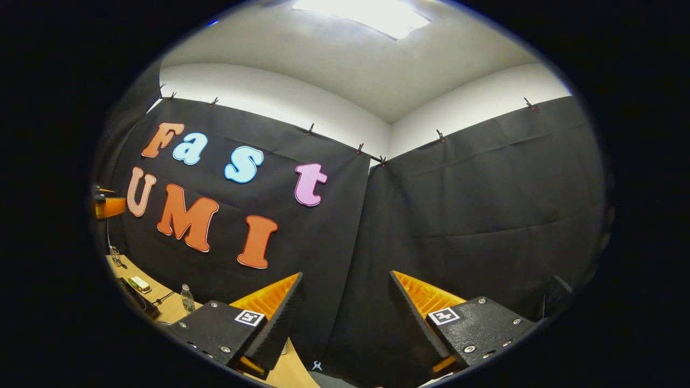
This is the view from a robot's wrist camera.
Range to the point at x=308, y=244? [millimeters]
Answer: About 889 mm.
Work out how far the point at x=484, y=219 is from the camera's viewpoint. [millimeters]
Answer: Its depth is about 484 mm.
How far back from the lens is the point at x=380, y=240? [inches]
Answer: Around 34.9 in.
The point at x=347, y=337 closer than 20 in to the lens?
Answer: Nope.
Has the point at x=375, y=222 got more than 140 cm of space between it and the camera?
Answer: Nope.
